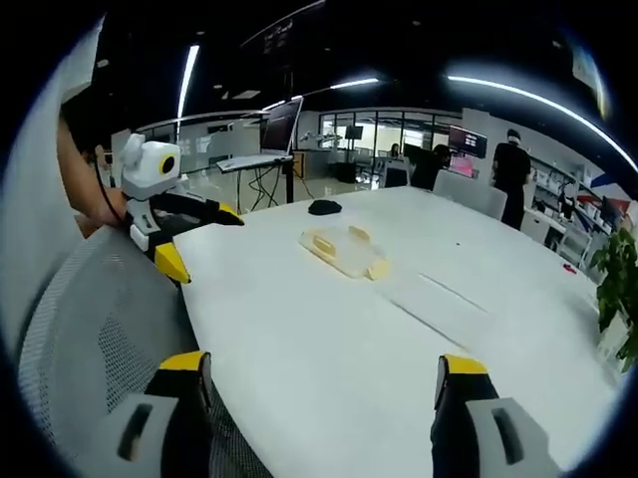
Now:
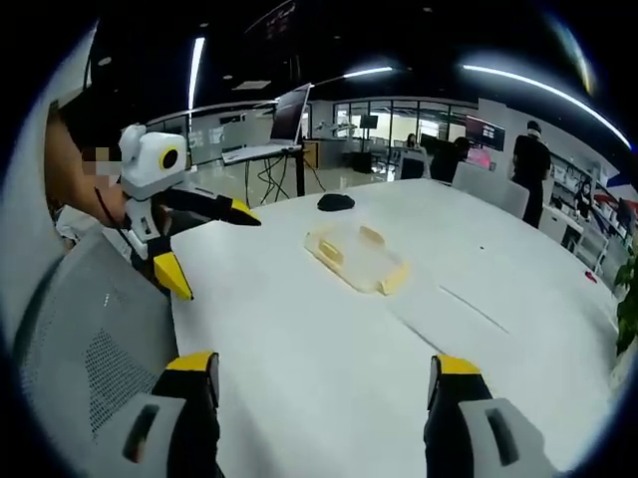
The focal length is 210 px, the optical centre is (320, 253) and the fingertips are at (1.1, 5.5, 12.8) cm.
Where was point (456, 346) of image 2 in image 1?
[440, 321]
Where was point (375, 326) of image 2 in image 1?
[366, 303]
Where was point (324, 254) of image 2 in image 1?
[318, 248]
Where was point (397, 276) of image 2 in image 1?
[381, 264]
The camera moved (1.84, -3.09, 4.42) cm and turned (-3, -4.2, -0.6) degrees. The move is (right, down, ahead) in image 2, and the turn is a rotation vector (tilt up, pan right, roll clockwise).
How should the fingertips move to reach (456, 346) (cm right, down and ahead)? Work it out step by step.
Match in image 1: (440, 321)
Lens distortion: too large to triangulate
Depth by eye ≈ 20.3 cm
Right of the camera ≈ 16.8 cm
Down from the camera ≈ 11.5 cm
Offset = (right, down, depth) - fingertips = (16.8, 11.5, 20.3) - (1.1, 5.5, 12.8) = (15.7, 6.0, 7.5) cm
If I closed now, would that point be between the fingertips? no
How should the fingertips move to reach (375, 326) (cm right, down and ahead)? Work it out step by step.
Match in image 1: (366, 303)
Lens distortion: too large to triangulate
Depth by eye ≈ 24.0 cm
Right of the camera ≈ 6.7 cm
Down from the camera ≈ 8.8 cm
Offset = (right, down, depth) - fingertips = (6.7, 8.8, 24.0) - (1.1, 5.5, 12.8) = (5.6, 3.3, 11.2) cm
If I closed now, would that point be between the fingertips? no
